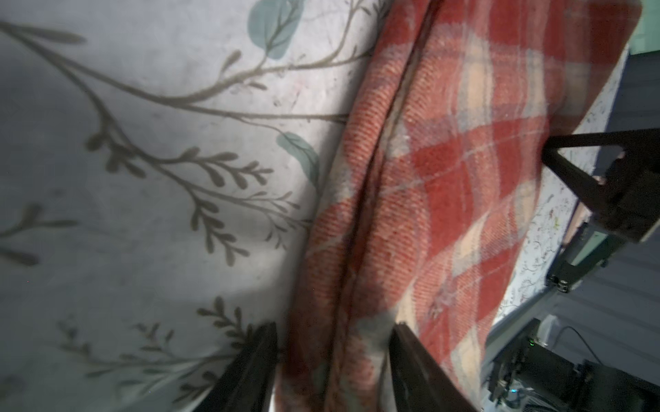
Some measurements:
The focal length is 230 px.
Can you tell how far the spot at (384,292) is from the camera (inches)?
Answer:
3.2
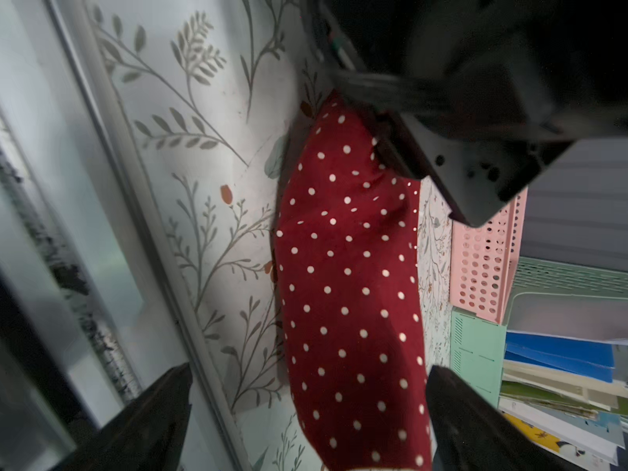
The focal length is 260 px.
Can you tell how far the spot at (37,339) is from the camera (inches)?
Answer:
3.4
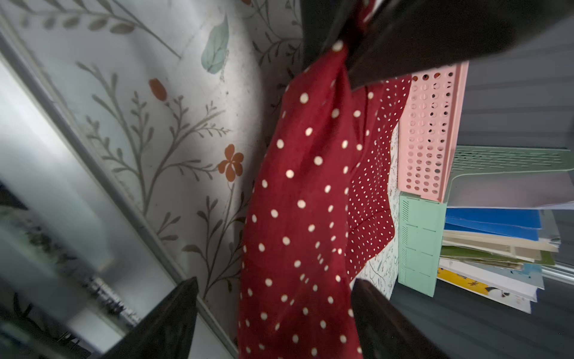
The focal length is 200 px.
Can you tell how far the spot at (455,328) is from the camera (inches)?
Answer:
19.6
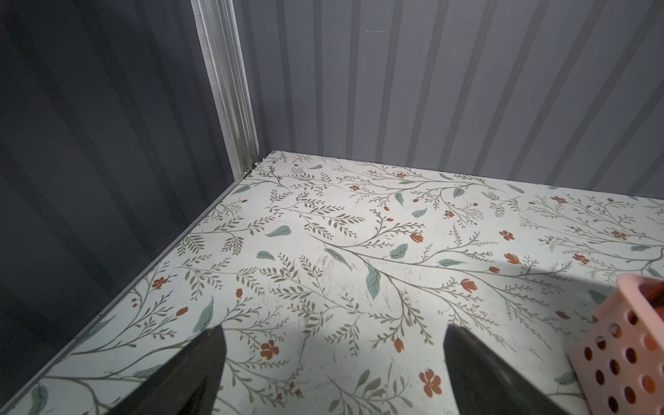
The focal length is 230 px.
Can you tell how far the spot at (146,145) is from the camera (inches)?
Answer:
11.8
